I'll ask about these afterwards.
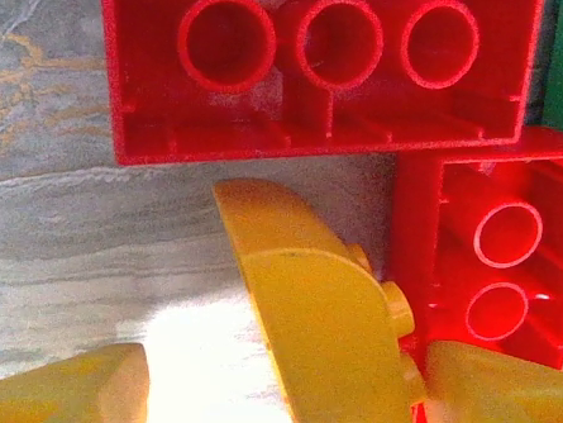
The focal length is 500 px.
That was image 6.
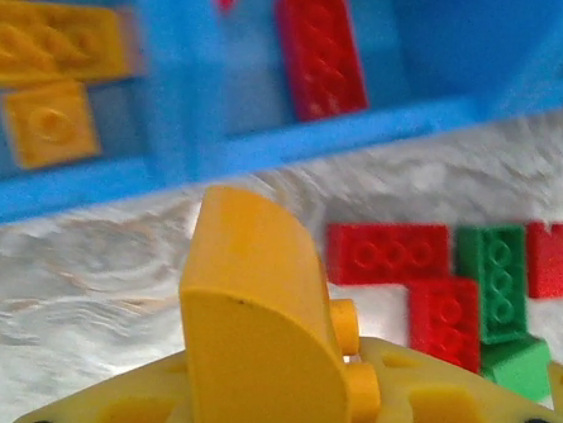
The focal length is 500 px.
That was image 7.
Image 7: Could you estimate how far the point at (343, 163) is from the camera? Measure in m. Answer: 0.275
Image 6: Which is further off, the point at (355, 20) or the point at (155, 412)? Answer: point at (155, 412)
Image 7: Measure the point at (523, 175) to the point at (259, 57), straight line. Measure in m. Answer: 0.184
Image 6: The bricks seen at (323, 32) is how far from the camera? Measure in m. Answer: 0.080
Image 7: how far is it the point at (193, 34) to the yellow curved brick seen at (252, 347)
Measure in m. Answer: 0.108
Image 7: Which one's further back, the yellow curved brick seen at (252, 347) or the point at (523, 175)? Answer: point at (523, 175)
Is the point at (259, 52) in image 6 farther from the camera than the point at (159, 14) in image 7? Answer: no
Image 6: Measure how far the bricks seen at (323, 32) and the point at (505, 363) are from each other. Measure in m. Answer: 0.061
